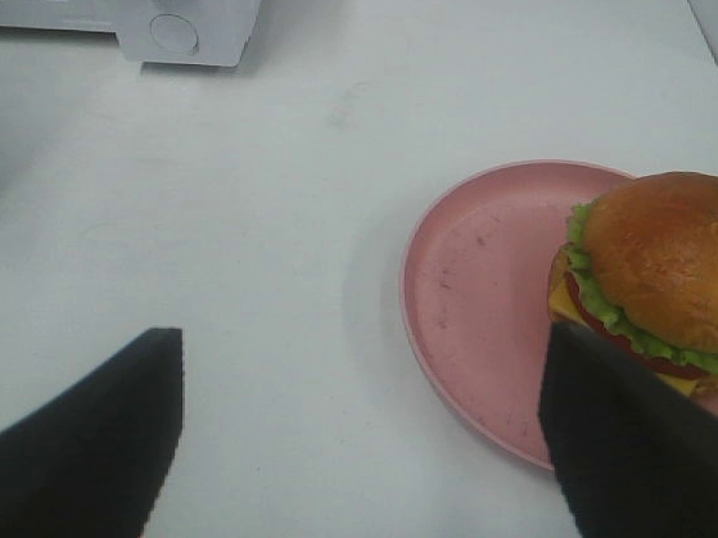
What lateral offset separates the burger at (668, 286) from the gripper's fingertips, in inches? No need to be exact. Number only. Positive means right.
+6
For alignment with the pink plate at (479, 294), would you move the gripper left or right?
right
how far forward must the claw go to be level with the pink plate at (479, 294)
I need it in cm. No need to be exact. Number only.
25
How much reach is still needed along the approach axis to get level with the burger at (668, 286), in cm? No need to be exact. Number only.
17
